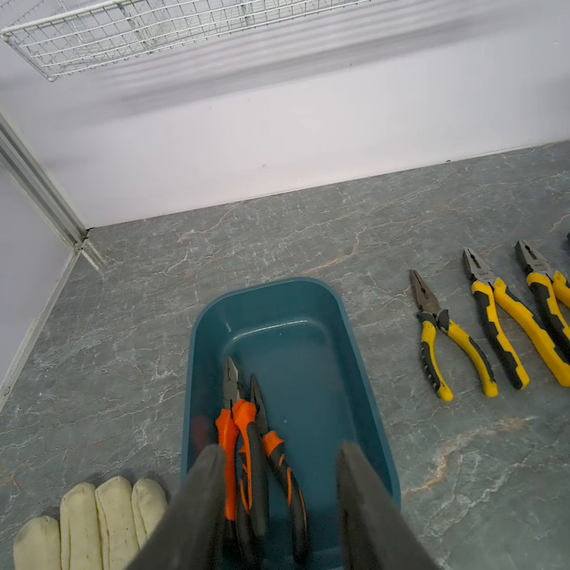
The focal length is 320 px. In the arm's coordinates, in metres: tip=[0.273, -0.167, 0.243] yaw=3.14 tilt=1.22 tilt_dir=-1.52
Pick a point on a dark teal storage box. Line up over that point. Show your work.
Dark teal storage box: at (306, 340)
Going straight down, the gripper lands at: (316, 550)
Error right in the picture ≈ 0.007 m (measured in the arm's xy plane; from this camera angle, the point appears left of the landing spot)
Error up in the picture ≈ 0.184 m
Picture right, in the arm's axes = (cos(yaw), sin(yaw)) = (cos(3.14), sin(3.14)) = (-1.000, 0.002)
Picture up, in the arm's axes = (-sin(yaw), cos(yaw)) = (-0.002, -1.000)
Move = error right * picture right + error up * picture up = 0.007 * (-1.000, 0.002) + 0.184 * (-0.002, -1.000) = (-0.007, -0.184) m
Goal = tip + move = (0.273, -0.167) + (-0.007, -0.184) = (0.266, -0.351) m
Length of the move = sqrt((-0.007)^2 + (-0.184)^2) = 0.184 m
Lined up before moving (within 0.02 m)? 0.184 >= 0.02, so no
